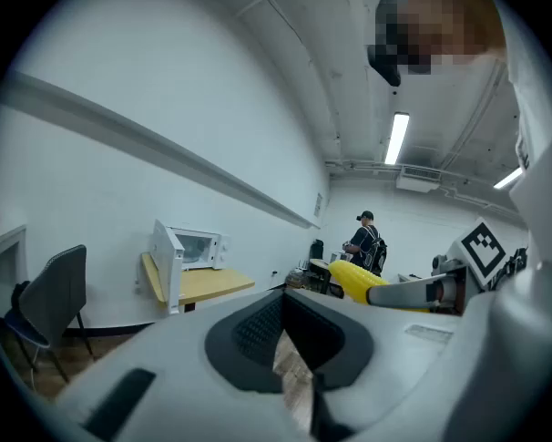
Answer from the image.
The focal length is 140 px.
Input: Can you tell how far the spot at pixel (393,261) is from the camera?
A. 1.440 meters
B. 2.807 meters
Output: B
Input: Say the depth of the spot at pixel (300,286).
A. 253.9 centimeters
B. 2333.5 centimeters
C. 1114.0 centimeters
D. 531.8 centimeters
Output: A
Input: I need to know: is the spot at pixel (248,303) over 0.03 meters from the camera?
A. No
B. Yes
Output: B
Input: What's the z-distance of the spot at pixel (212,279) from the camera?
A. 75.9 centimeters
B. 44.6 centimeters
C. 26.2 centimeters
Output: A
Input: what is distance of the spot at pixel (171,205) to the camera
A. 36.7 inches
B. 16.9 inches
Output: A
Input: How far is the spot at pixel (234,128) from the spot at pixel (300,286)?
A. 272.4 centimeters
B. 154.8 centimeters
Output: A
